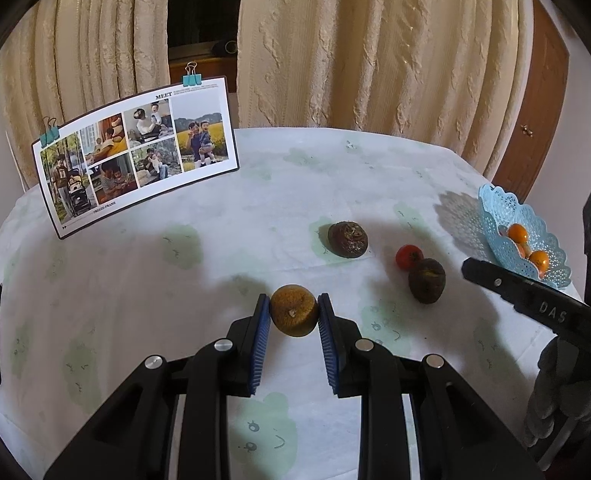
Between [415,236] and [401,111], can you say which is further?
[401,111]

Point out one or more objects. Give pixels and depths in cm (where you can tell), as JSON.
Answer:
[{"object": "photo collage card", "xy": [132, 153], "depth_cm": 23.1}, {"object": "red tomato", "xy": [409, 256], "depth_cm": 20.6}, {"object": "brownish-yellow round fruit", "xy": [293, 310], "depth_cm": 10.9}, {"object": "basket", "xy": [498, 214]}, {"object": "round table", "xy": [144, 294], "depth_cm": 17.1}]

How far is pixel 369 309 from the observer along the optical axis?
18.5 cm

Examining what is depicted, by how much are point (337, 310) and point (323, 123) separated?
656 millimetres

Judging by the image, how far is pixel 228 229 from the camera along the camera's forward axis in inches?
9.38

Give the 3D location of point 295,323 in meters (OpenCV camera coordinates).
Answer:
(0.000, 0.040, 0.108)

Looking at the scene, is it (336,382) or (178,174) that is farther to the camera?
(178,174)

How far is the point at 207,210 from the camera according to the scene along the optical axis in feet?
0.845

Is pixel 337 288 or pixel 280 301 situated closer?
pixel 280 301

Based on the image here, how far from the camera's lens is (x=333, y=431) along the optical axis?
0.113 metres

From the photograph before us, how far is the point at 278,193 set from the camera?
11.37 inches

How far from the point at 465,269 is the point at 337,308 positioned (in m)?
0.113

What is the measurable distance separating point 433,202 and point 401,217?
9.1 cm

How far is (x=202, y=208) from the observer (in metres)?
0.259

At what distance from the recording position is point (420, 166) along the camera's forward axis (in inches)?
15.94

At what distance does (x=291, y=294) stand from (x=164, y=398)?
7.6 centimetres

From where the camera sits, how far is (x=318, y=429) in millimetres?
114

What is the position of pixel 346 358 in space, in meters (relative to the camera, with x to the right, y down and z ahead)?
(0.018, 0.041, 0.072)
